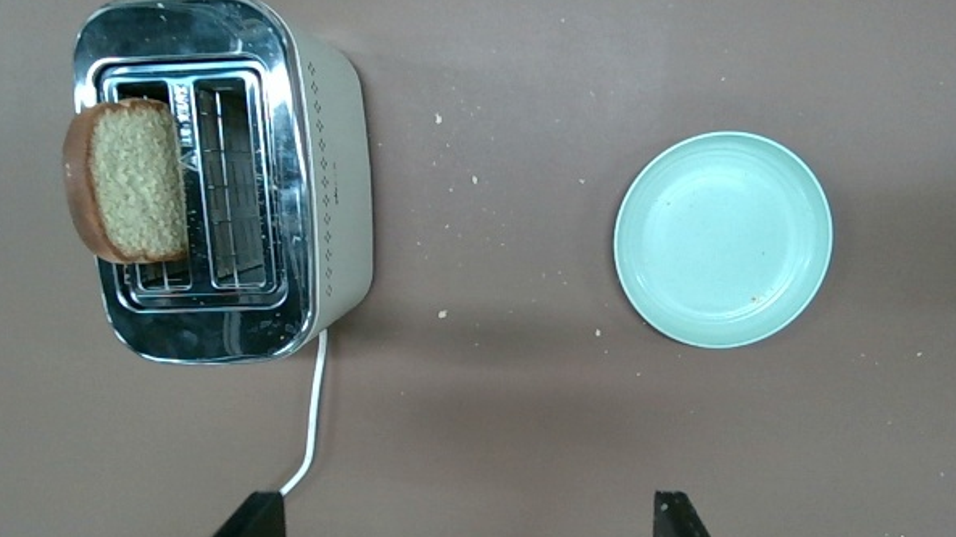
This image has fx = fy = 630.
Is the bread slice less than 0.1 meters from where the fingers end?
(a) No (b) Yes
a
